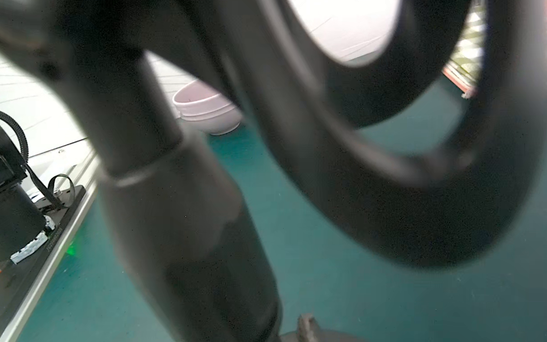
Answer this for the image: the spot at <27, 205> closer to the camera than the spot at <541, 243>? Return a boolean.
False
please estimate depth for the spot at <102, 174>
4.8cm.
What distance is the spot at <7, 227> from the camera at?
27.4cm.
Between the spot at <138, 316> and the spot at <518, 321>, what's closest to the camera?
The spot at <518, 321>.
Tell me if the spot at <357, 302> is beyond 46cm from the camera. Return a boolean.
False
